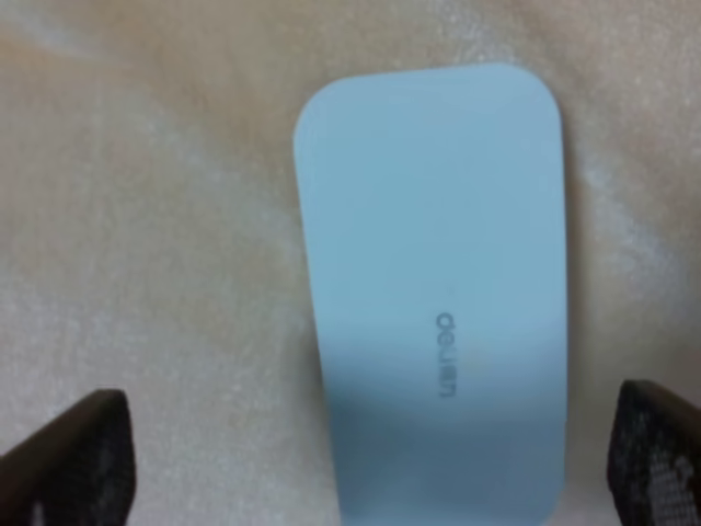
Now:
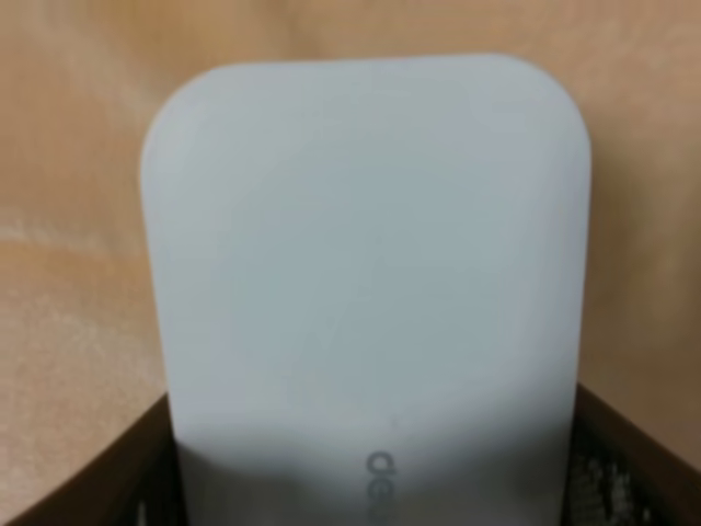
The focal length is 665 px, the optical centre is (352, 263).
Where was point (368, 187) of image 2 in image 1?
out of view
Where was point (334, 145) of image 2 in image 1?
out of view
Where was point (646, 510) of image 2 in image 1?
on the gripper
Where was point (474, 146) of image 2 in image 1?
out of view
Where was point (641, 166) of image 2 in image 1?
out of view
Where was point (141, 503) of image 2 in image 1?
on the gripper
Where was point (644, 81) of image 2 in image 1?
out of view
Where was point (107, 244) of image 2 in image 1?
[232, 79]
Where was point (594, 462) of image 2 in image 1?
on the gripper
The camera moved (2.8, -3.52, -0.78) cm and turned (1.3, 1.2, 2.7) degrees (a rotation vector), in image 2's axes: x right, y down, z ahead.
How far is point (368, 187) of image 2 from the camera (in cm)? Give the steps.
Match in image 1: out of view, so can't triangulate
Depth by eye ≈ 9.1 cm
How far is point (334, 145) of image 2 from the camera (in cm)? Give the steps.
Match in image 1: out of view, so can't triangulate
Depth by eye ≈ 9.0 cm
